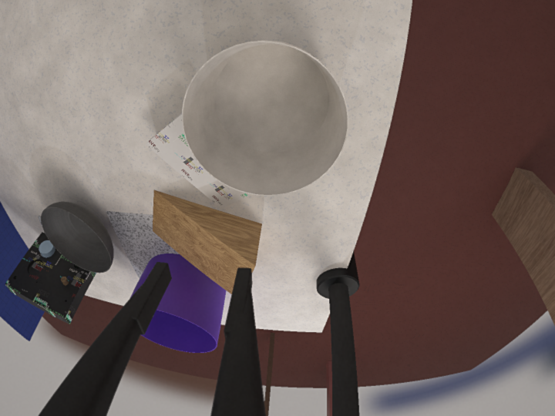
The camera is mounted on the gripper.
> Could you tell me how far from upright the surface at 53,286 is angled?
Approx. 0°.
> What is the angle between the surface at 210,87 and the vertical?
Approx. 8°.
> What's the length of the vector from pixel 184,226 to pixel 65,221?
Approx. 0.327 m.
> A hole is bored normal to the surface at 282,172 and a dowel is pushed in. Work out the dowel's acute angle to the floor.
Approx. 5°.
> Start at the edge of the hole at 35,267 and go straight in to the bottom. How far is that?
Approx. 0.009 m.
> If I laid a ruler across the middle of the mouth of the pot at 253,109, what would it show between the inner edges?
Approx. 0.162 m.
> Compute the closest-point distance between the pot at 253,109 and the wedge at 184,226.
Approx. 0.120 m.
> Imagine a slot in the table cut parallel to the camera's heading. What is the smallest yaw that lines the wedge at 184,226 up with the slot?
Approx. 75°.
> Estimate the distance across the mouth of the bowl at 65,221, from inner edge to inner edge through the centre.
Approx. 0.185 m.
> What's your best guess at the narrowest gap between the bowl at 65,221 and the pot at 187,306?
Approx. 0.066 m.
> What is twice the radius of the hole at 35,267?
Approx. 0.050 m.
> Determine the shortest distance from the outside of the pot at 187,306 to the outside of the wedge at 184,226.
Approx. 0.040 m.
